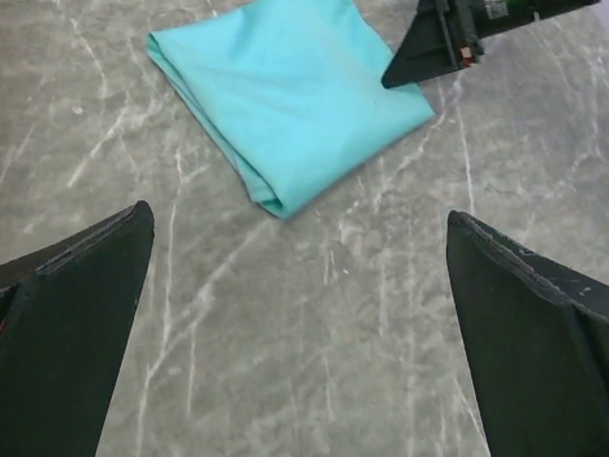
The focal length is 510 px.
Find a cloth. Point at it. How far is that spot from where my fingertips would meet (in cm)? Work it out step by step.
Where the fingertips would meet: at (298, 220), depth ~ 14.9 cm
Cloth: at (277, 74), depth ~ 46.9 cm
Forward = object depth - fingertip depth = 46.9 - 14.9 = 32.0 cm
Right of the fingertips ~ -3.1 cm
Down from the fingertips ~ -9.5 cm
Straight-line distance = sqrt(forward**2 + right**2 + down**2) = sqrt(32.0**2 + (-3.1)**2 + (-9.5)**2) = 33.5 cm
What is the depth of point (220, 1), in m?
0.517
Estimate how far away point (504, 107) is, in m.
0.617
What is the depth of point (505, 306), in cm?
10.3
